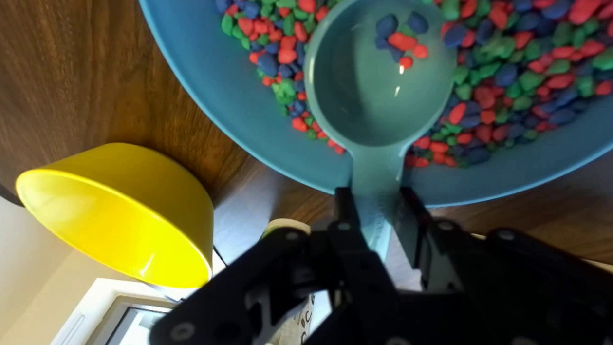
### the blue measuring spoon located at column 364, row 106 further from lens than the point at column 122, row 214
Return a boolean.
false

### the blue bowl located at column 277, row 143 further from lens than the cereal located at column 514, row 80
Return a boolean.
true

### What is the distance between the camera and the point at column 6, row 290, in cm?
Somewhere near 136.7 centimeters.

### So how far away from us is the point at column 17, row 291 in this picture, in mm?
The camera is 1399 millimeters from the point at column 17, row 291.

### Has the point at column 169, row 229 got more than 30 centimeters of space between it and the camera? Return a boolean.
true

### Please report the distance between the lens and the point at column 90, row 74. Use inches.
Looks like 10.6 inches.

